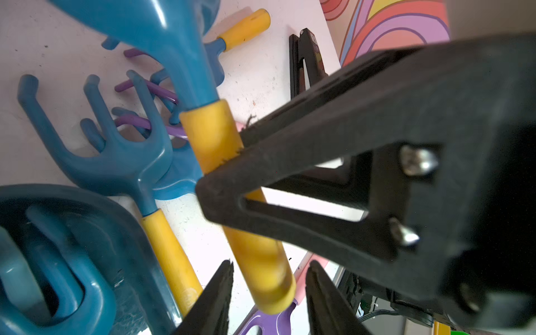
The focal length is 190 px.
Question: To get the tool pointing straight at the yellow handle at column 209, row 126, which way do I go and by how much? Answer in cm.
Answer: left: 2.3, up: 6.8

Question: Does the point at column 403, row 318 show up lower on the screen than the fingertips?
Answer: yes

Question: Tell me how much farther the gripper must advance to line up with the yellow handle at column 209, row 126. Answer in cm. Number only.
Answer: 0.8

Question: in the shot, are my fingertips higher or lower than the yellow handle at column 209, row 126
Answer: lower

